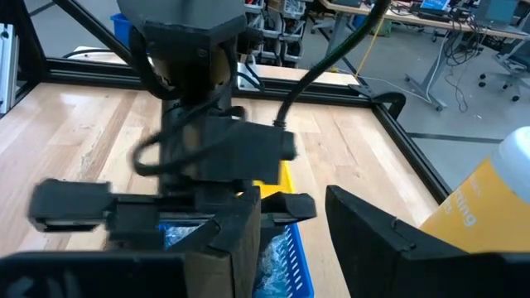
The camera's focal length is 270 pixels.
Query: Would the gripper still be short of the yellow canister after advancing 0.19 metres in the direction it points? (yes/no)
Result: No.
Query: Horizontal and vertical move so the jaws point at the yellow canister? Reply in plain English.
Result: 0.178 metres right and 0.084 metres down, then it's aligned.
